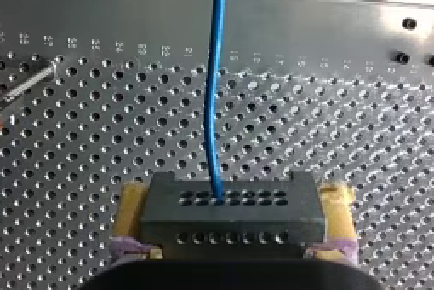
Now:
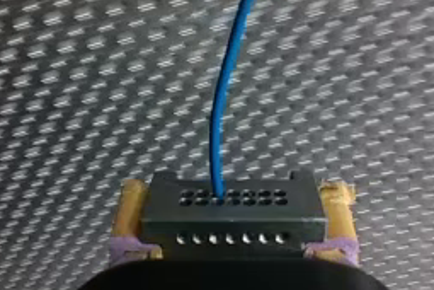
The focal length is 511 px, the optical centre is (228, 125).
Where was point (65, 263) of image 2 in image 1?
out of view
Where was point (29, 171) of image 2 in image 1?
out of view
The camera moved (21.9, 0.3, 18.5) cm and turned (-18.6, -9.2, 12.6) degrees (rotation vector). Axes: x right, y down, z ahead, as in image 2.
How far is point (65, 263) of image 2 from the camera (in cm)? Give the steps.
In image 1: out of view, so can't triangulate
Depth by eye ≈ 46.2 cm
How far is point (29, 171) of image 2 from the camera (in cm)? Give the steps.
In image 1: out of view, so can't triangulate
Depth by eye ≈ 39.5 cm
